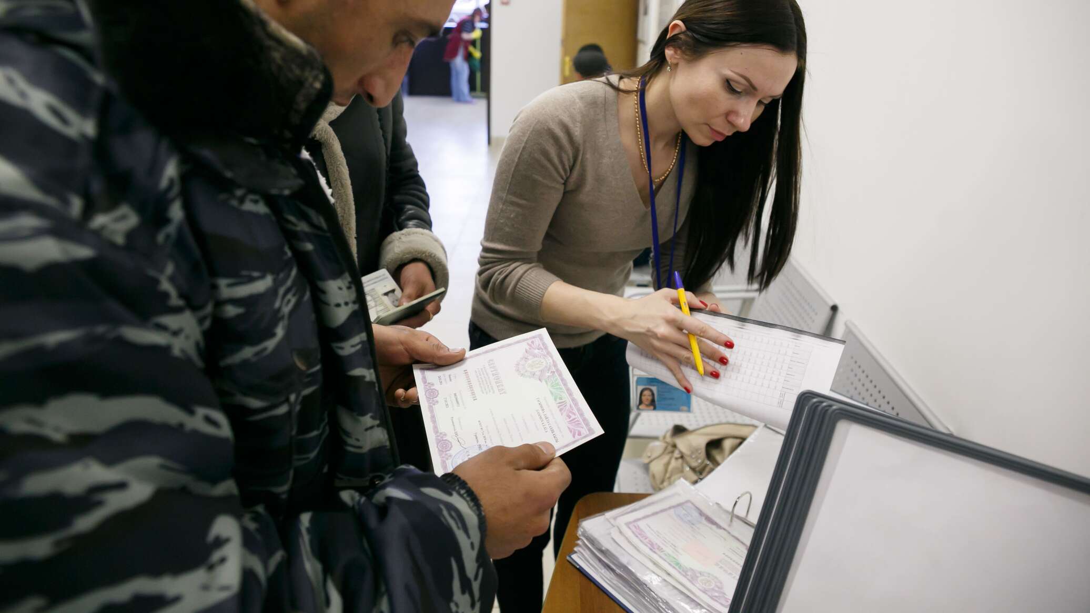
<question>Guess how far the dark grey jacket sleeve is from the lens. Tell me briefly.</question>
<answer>Estimated at 1.47 m.</answer>
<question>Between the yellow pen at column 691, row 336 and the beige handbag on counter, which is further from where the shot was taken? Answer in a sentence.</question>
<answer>That would be the beige handbag on counter.</answer>
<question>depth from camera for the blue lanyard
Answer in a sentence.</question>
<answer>That's 1.26 m.</answer>
